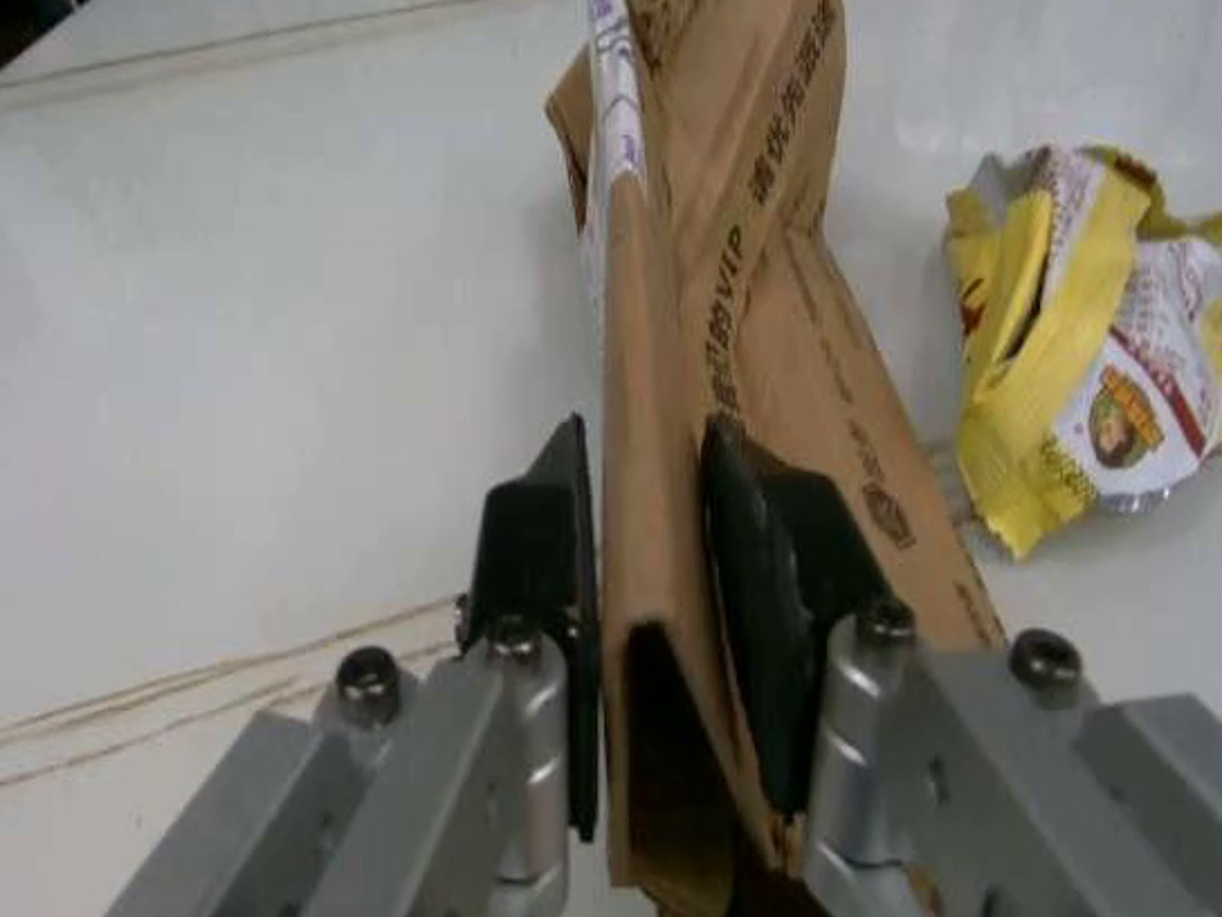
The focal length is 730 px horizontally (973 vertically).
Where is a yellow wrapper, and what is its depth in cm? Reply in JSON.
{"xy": [1081, 371], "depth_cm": 15.2}
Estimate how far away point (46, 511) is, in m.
0.226
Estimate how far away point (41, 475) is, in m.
0.236
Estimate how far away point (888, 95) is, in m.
0.280
